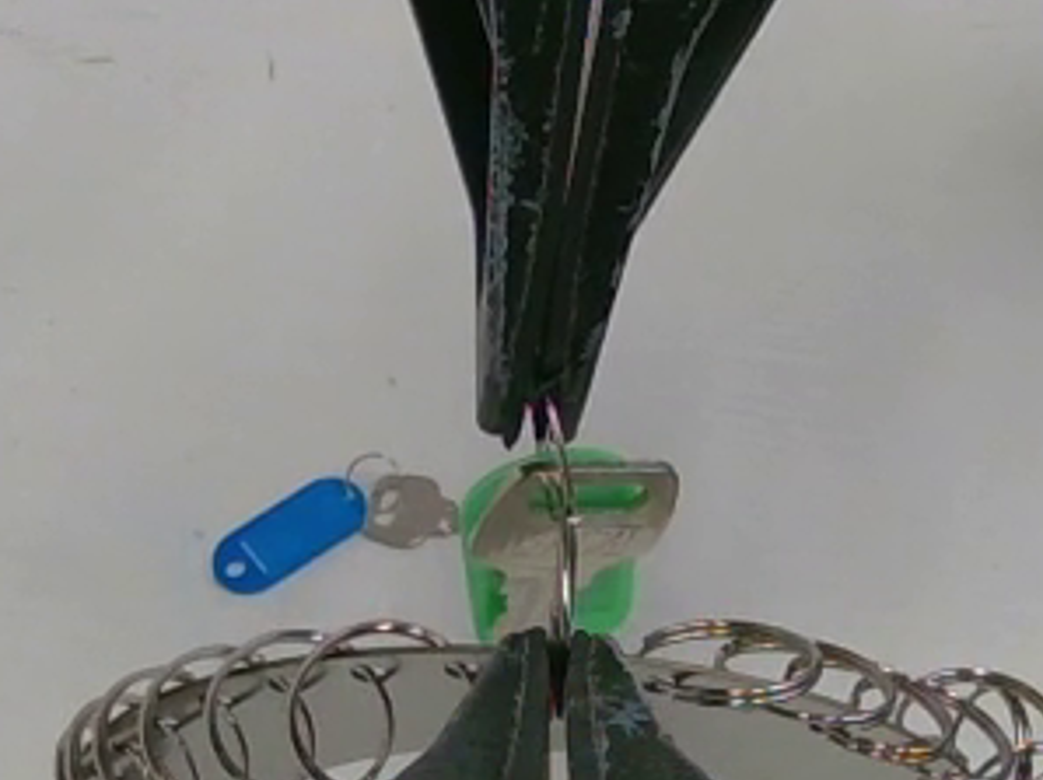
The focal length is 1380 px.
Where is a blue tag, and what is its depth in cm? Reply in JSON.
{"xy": [327, 512], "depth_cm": 40.2}
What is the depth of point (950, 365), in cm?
43.9
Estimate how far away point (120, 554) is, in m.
0.400
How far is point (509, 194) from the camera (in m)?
0.141
